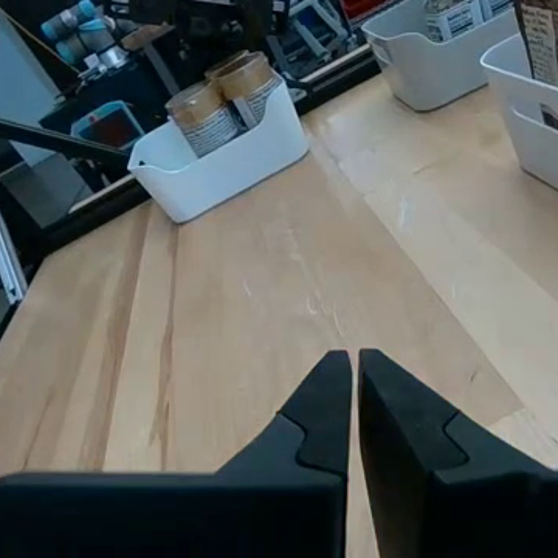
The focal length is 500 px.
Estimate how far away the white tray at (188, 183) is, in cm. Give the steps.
Actual span ≈ 18.3 cm
Opposite edges: (145, 189), (293, 108)
Span in the image = sqrt((293 - 145)^2 + (189 - 108)^2) = 169 px
Distance = focal length * actual span / span in the image = 500 * 18.3 / 169 = 54.1 cm
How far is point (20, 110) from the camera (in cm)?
508.1
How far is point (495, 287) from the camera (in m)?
0.281
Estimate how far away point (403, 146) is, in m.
0.475
